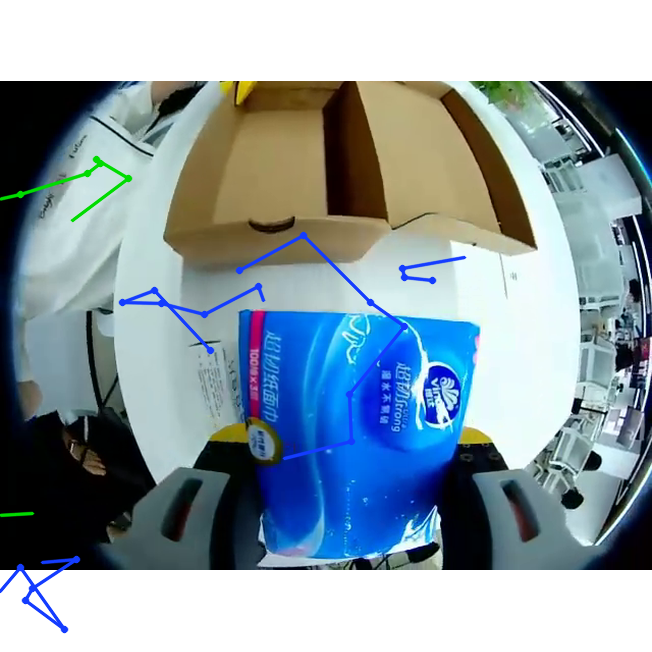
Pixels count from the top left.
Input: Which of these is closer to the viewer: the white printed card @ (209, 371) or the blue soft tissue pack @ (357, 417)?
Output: the blue soft tissue pack
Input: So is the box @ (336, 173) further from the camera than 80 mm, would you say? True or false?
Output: true
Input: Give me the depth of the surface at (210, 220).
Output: 175 mm
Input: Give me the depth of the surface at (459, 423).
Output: 64 mm
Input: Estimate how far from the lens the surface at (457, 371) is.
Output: 65 mm
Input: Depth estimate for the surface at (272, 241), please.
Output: 136 mm
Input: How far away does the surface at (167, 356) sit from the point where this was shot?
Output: 170 mm
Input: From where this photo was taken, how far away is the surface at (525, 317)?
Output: 294 mm
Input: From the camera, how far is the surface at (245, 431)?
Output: 82 mm
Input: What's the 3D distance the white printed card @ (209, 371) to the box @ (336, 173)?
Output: 238 mm
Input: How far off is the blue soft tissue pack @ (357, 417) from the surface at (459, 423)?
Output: 39 mm
